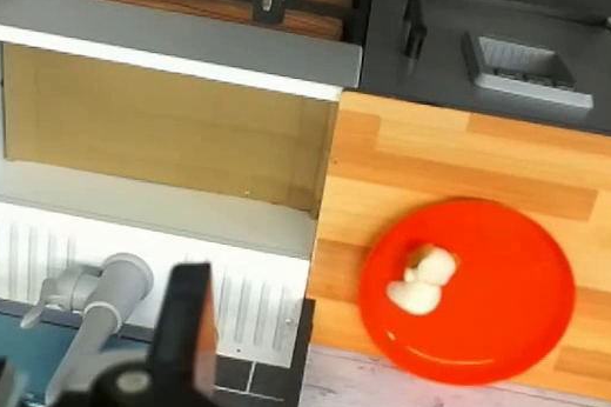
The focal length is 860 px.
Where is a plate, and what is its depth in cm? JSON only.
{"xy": [516, 301], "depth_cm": 76.5}
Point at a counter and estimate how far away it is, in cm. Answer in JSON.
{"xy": [598, 179], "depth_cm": 71.5}
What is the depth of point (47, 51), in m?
0.80
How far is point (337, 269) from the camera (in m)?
0.78
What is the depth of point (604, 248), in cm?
73.9
